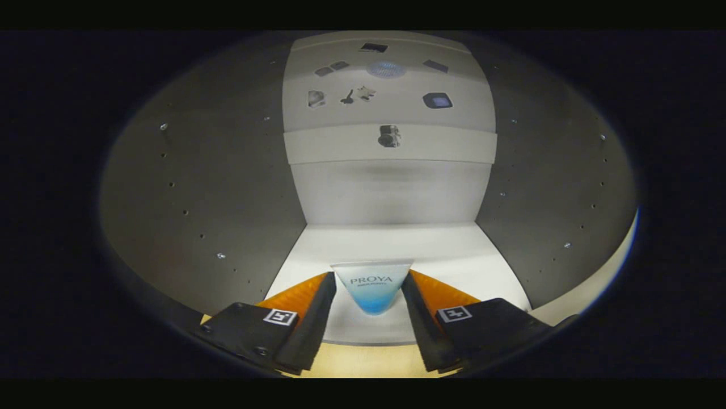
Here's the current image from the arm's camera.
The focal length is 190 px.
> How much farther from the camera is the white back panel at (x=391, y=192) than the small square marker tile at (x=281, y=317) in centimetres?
Around 27.9 centimetres, I think.
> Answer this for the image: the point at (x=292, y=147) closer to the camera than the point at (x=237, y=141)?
nope
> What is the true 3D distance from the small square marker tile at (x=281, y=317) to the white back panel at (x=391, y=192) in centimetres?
Somewhere around 31.0 centimetres.
